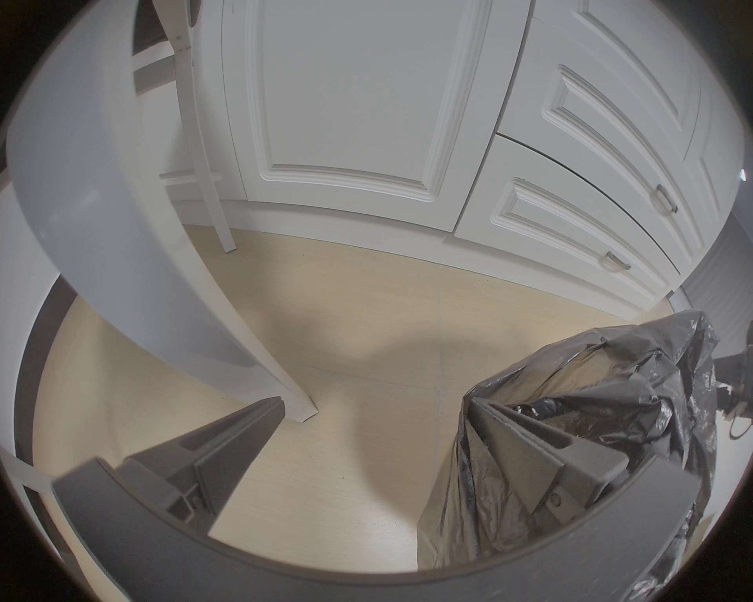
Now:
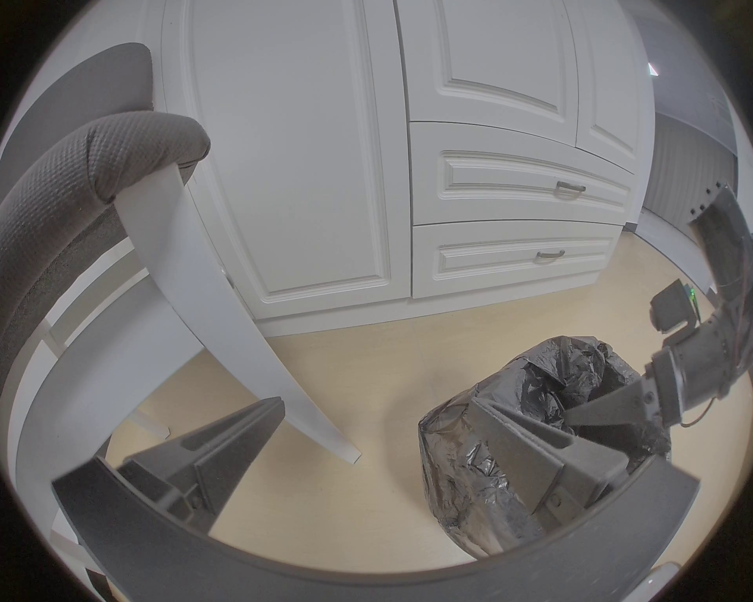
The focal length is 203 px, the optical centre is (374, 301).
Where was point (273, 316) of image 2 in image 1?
[269, 200]
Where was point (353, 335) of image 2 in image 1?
[361, 256]
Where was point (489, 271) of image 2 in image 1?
[554, 245]
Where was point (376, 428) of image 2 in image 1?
[349, 383]
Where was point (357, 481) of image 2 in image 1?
[298, 447]
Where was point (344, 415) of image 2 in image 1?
[313, 351]
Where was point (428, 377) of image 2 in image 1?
[439, 341]
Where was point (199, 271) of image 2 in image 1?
moved
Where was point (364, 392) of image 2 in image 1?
[350, 329]
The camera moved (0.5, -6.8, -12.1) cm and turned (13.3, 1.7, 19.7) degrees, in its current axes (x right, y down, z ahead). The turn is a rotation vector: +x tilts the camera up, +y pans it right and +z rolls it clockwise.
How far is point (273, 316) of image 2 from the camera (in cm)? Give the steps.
In image 1: (269, 200)
Lens distortion: too large to triangulate
Depth ~ 47.8 cm
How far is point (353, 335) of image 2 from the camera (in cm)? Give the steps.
In image 1: (361, 256)
Lens distortion: small
Corrected for the turn = (361, 256) rotated by (-13.3, -1.7, -19.7) degrees = (349, 311)
Parallax in y = 311 - 335 = -24 px
Pixels from centre = 311 - 301 = 10 px
Depth = (focal length * move down - pixels from centre * move ahead) / parallax = (203 * (-6.8) - 10 * (-12.1)) / (-24) = (-1380.4 - (-121)) / (-24) = -1259.4 / (-24) = 52.5 cm
